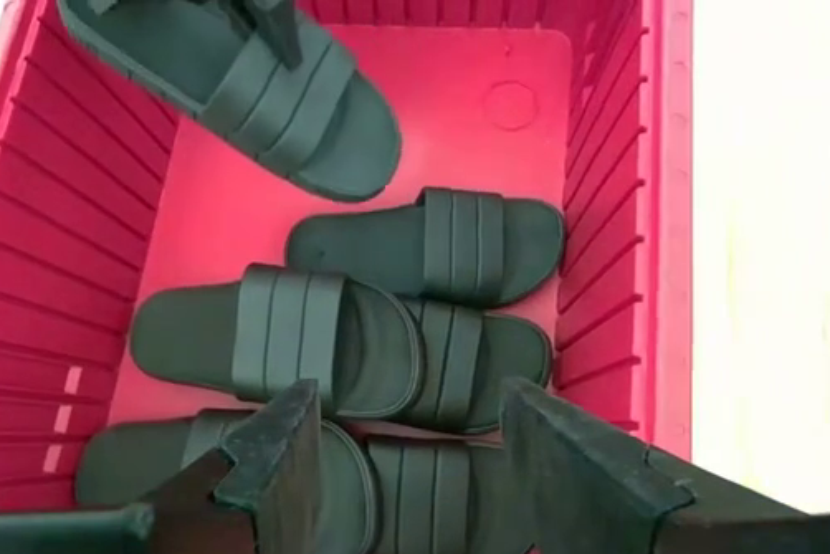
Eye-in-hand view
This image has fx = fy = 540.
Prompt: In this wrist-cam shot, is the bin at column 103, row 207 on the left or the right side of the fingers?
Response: left

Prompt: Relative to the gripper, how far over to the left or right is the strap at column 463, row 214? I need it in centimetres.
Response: 7 cm right

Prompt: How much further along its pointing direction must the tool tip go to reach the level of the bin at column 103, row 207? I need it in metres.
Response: about 0.35 m

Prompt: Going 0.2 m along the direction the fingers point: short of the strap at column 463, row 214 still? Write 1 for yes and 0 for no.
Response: 1

